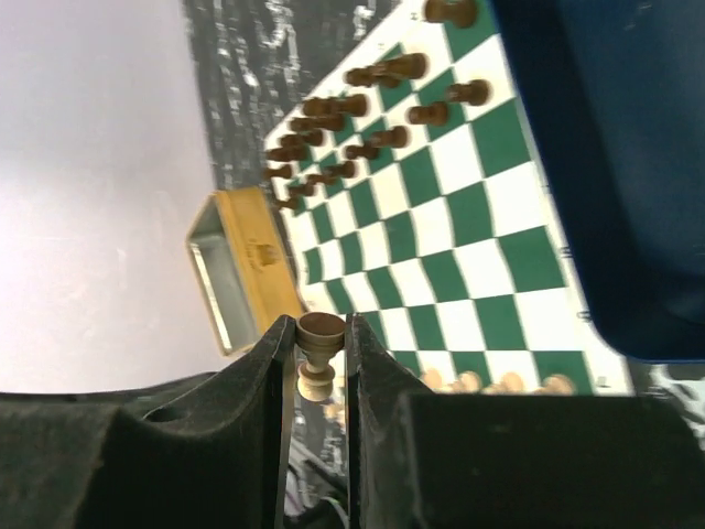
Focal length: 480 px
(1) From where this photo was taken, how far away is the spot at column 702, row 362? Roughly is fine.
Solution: It's roughly 17 centimeters from the lens.
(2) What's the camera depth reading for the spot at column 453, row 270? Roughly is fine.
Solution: About 34 centimeters.
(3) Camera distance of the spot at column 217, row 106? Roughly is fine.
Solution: Somewhere near 62 centimeters.
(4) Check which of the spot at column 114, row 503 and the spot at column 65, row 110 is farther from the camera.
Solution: The spot at column 65, row 110, it's more distant.
